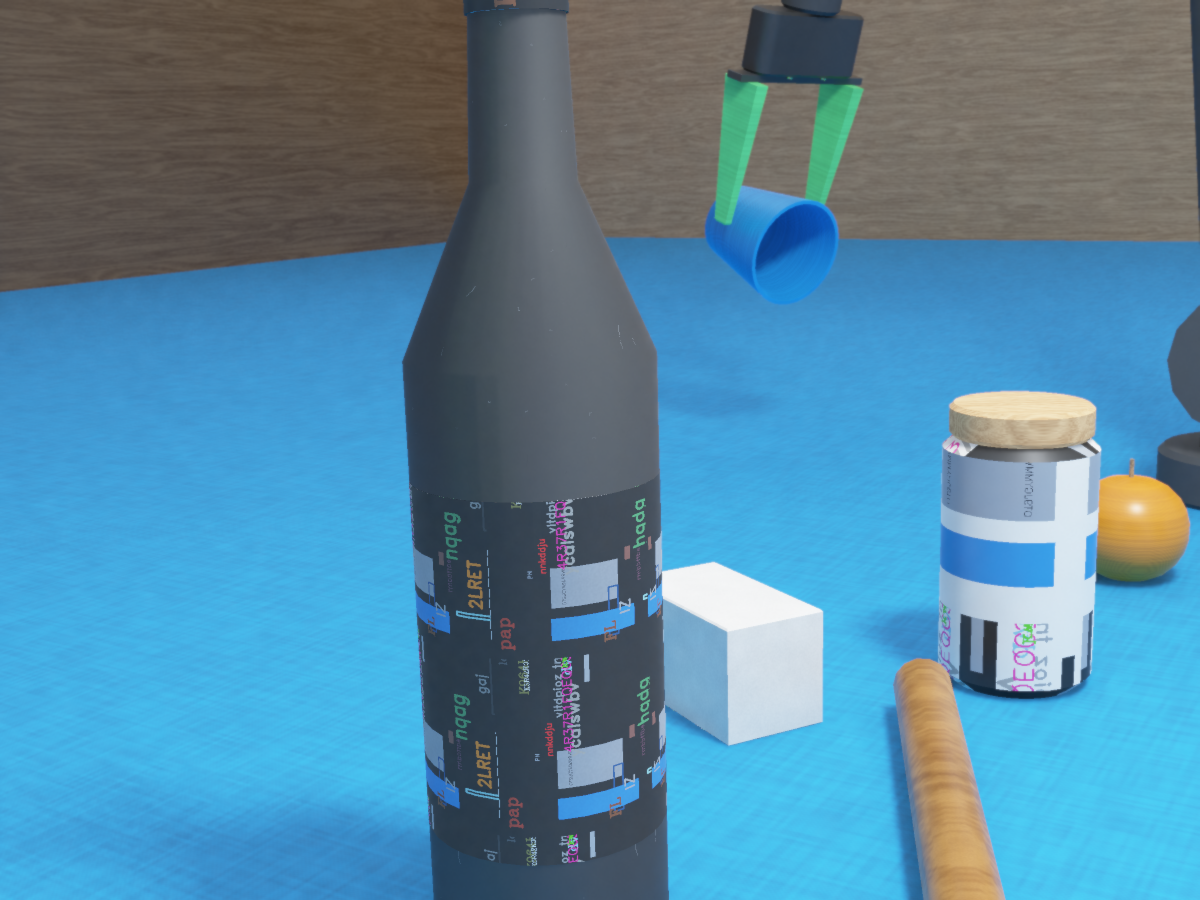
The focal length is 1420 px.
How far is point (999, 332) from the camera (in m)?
1.842
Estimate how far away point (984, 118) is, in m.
3.477
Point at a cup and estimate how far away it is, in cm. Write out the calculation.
Position in the image: (782, 247)
Edges: (738, 200), (823, 278)
Size in pixels = √((823 - 738)² + (278 - 200)²) = 115 px
Physical size ≈ 9.7 cm
Distance = focal length · physical size / size in pixels = 1420 · 9.7 / 115 = 119.8 cm
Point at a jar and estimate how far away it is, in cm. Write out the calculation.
Position in the image: (1018, 543)
Edges: (1015, 698), (1022, 392)
Size in pixels = √((1022 - 1015)² + (698 - 392)²) = 306 px
Physical size ≈ 13.7 cm
Distance = focal length · physical size / size in pixels = 1420 · 13.7 / 306 = 63.6 cm
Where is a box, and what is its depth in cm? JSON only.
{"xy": [740, 654], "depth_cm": 58.9}
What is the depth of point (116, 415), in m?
1.427
